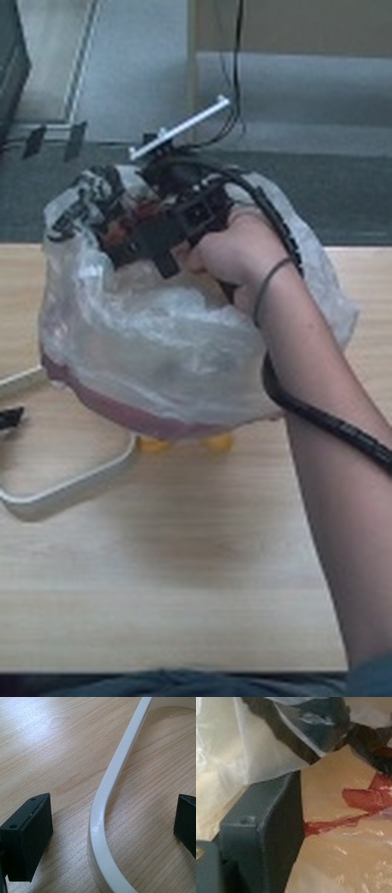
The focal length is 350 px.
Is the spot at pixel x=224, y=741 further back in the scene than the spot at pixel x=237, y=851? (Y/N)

Y

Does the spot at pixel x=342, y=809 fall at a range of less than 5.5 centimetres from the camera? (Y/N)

N

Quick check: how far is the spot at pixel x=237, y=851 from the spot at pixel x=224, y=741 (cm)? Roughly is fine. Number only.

3

